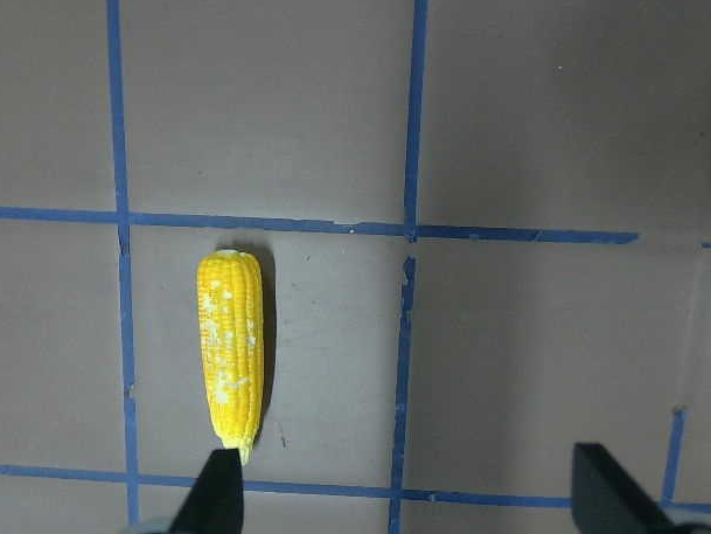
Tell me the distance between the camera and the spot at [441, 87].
Looks like 42.0 centimeters.
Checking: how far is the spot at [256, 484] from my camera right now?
49.2 centimeters from the camera.
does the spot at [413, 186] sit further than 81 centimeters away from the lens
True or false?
False
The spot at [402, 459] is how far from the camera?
Roughly 48.1 centimeters.
